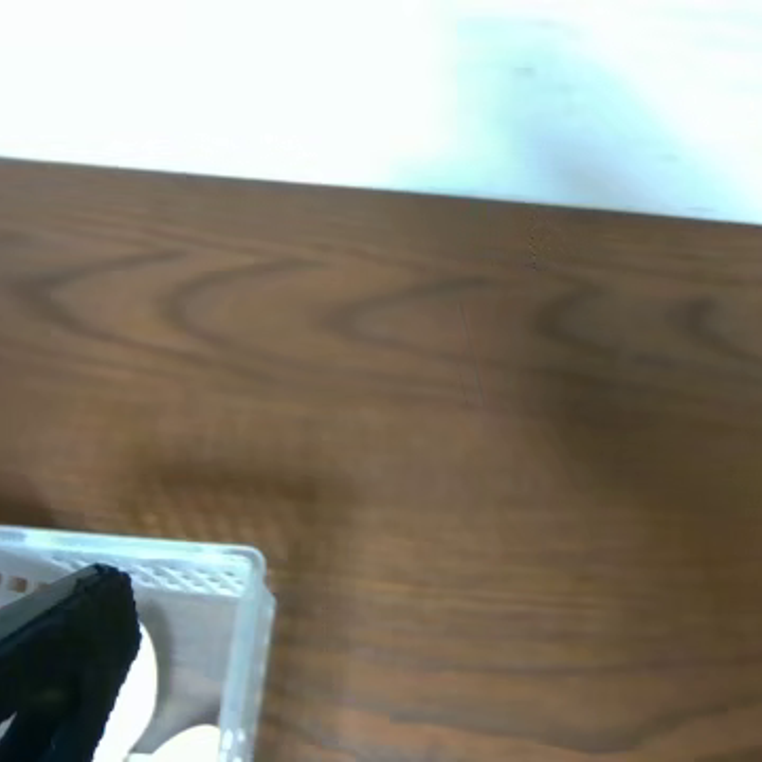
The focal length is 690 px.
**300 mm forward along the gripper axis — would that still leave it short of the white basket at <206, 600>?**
no

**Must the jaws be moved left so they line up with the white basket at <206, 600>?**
yes

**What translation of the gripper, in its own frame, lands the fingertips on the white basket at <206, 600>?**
left: 133 mm / down: 190 mm / forward: 212 mm

